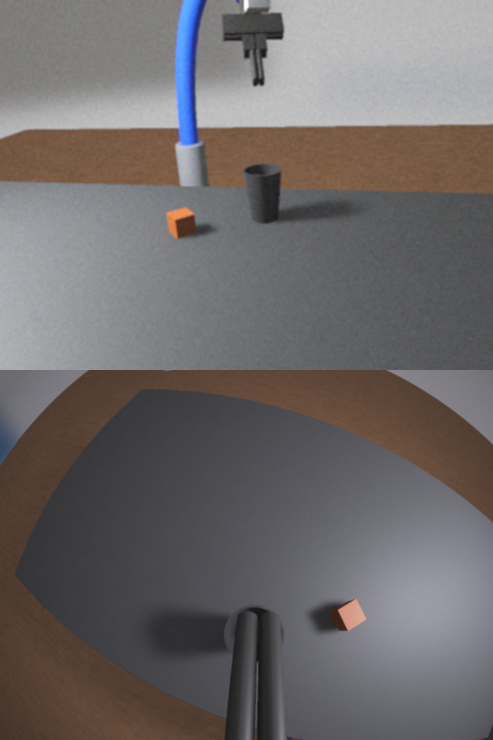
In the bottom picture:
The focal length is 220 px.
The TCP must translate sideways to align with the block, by 13.8 centimetres to the right.
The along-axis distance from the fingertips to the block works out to 16.1 centimetres.
